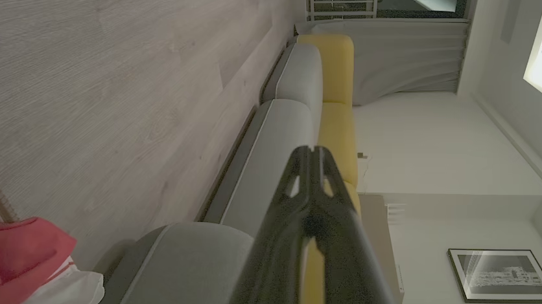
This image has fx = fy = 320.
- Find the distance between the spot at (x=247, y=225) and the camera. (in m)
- Measured from the camera, the spot at (x=247, y=225) is 1.080 meters away.
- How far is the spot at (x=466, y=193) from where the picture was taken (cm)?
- The z-distance from the camera to the spot at (x=466, y=193) is 232.0 centimeters.
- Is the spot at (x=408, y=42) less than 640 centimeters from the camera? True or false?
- True.
